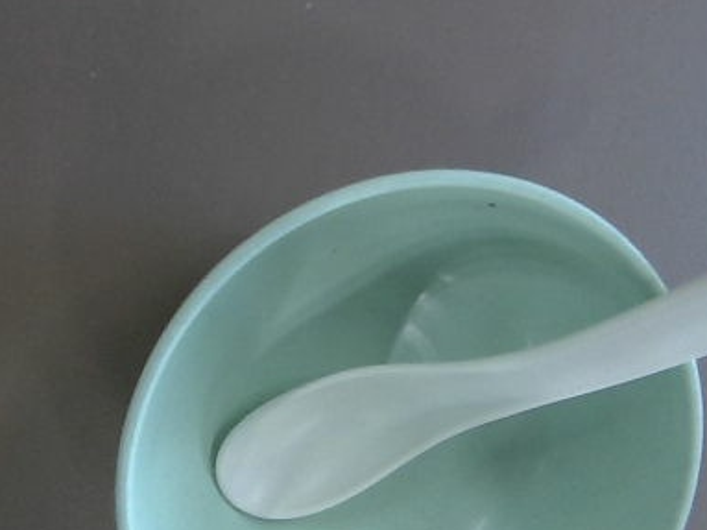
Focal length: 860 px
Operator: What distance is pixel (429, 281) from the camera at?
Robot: about 22.0cm
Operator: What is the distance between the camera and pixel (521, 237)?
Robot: about 21.4cm
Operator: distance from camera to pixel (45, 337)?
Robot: about 20.9cm
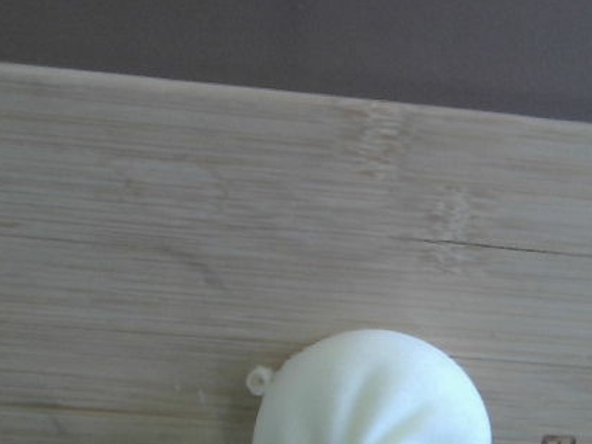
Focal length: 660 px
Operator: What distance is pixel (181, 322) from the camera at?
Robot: about 17.0cm
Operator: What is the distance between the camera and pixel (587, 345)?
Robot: about 17.6cm
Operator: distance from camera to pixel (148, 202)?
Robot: about 16.6cm
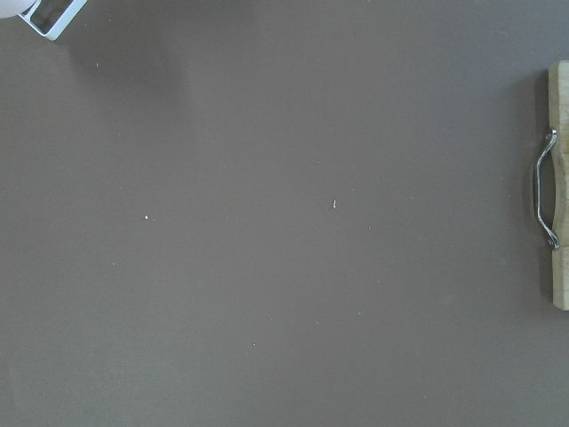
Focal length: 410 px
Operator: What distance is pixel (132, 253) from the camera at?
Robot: about 41.5cm
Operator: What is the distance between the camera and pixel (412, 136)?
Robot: about 40.1cm
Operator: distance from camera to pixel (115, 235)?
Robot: about 41.3cm
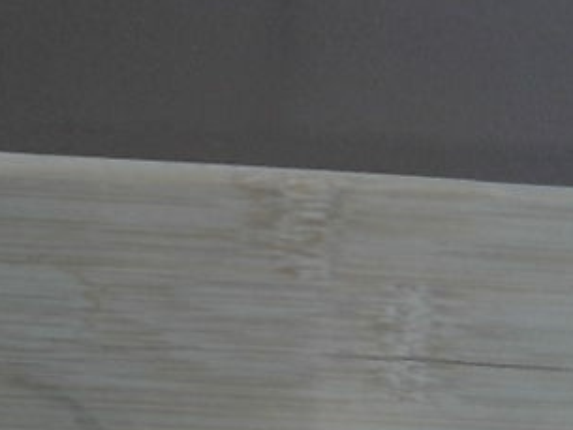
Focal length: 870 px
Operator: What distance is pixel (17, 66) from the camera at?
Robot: about 17.3cm
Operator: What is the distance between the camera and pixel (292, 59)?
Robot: about 17.6cm
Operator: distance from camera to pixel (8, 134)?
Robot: about 17.3cm
